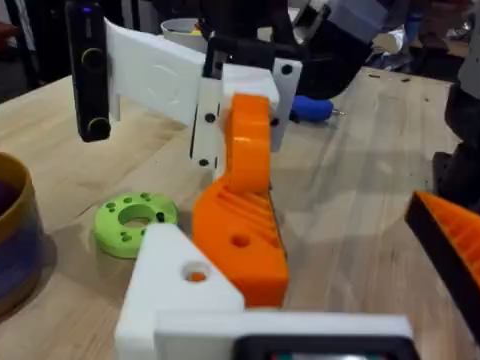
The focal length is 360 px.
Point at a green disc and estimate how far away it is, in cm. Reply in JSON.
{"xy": [149, 208], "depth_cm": 40.0}
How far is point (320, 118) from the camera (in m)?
0.619
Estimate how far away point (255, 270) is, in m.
0.140
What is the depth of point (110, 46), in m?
0.290
